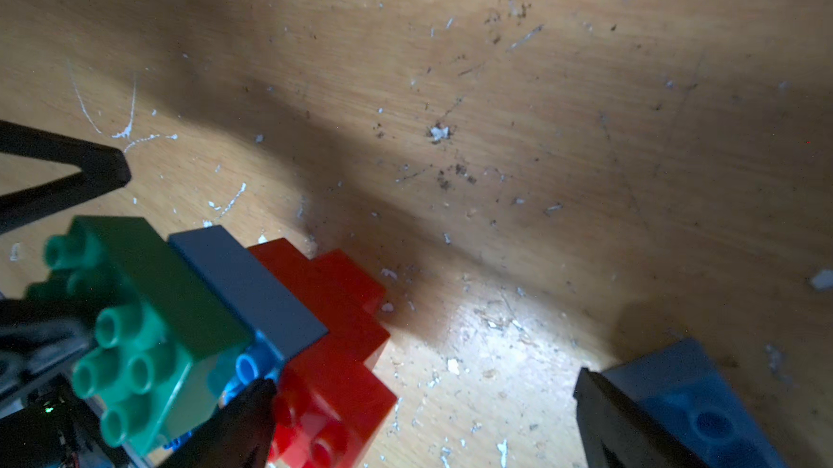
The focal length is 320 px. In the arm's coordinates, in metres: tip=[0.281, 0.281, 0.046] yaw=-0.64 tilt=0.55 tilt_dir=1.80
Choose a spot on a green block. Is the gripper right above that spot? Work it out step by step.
Green block: at (171, 338)
Where the gripper would land: (459, 334)
Offset right in the picture ≈ -0.055 m
Offset up in the picture ≈ 0.020 m
Picture right, in the arm's axes = (cos(yaw), sin(yaw)) = (cos(-0.64), sin(-0.64)) = (0.802, -0.597)
Picture up, in the arm's axes = (-sin(yaw), cos(yaw)) = (0.597, 0.802)
Move = offset right × picture right + offset up × picture up = -0.055 × (0.802, -0.597) + 0.020 × (0.597, 0.802) = (-0.032, 0.049) m
New position = tip + move = (0.281, 0.281) + (-0.032, 0.049) = (0.249, 0.330) m
Distance to move = √((-0.032)² + 0.049²) = 0.059 m
Lined up (within 0.02 m)? 0.059 ≥ 0.02, so no
